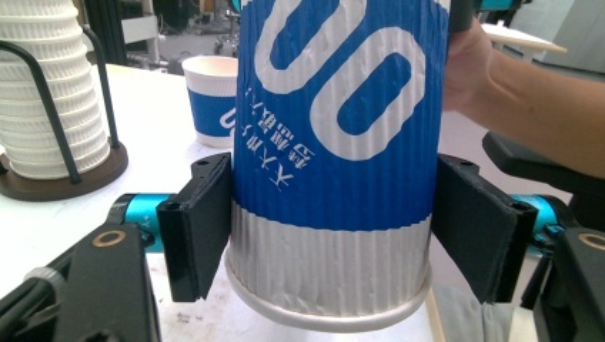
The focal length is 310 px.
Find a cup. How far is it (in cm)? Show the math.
Pixel: (217, 127)
Edge pixels: (210, 56), (210, 146)
Size in the image = 146 - 56 = 90 px
Real size ~ 10.7 cm
Distance = focal length * real size / size in the image = 310 * 10.7 / 90 = 36.9 cm
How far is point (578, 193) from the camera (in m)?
0.33
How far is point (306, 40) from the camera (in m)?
0.07
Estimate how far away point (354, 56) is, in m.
0.07
